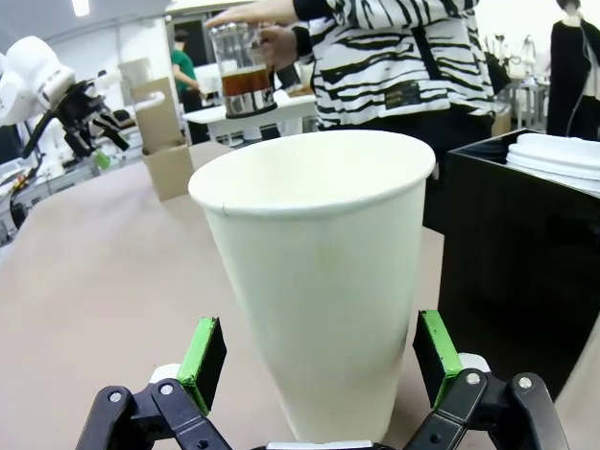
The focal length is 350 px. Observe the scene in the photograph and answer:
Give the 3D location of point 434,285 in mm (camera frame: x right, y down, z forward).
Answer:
(122, 54, 299)

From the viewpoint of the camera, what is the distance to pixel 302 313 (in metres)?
0.107

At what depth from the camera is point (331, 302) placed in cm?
10.4

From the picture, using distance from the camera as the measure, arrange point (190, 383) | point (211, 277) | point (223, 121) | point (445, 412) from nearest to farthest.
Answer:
point (445, 412) → point (190, 383) → point (211, 277) → point (223, 121)

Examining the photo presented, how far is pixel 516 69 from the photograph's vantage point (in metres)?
3.699

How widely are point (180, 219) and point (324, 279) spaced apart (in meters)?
0.472

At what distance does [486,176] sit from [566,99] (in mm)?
3162

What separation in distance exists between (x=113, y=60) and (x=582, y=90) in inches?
247.04

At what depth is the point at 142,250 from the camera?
445mm

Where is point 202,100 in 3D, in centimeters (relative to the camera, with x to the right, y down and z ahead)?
(-128.1, -164.3, 427.2)

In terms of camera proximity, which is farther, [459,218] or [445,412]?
[459,218]

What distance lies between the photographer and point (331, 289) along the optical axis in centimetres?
10.1

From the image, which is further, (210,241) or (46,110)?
(46,110)

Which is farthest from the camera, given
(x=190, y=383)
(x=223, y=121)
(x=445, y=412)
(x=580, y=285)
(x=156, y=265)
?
(x=223, y=121)

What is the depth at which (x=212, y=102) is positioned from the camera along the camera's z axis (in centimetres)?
471.7

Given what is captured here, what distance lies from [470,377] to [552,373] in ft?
0.410

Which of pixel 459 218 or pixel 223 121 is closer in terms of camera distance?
pixel 459 218

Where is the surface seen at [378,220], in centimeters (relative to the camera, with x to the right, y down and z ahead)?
(2.1, -0.1, 9.1)

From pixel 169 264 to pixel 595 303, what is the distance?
16.23 inches

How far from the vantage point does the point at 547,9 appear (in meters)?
3.144

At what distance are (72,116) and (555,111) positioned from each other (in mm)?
3360

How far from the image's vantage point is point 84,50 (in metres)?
4.460

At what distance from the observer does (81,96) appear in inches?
20.77
